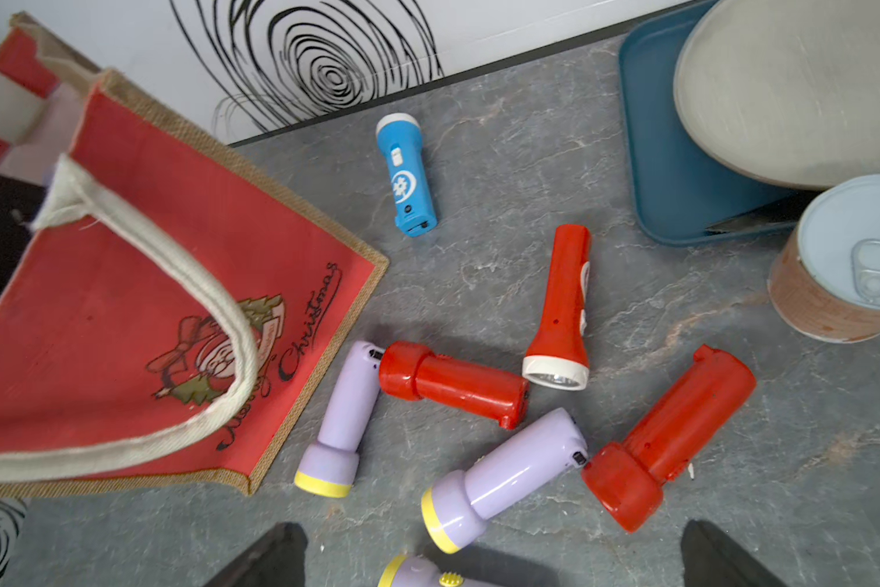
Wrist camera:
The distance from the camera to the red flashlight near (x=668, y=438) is 0.242 metres.
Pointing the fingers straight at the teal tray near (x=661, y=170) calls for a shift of 0.136 metres right and 0.046 metres up.
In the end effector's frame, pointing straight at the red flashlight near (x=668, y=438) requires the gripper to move down.
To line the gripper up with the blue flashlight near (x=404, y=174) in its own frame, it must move 0.034 metres up.
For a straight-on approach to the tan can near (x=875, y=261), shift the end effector 0.202 metres right and 0.020 metres up.
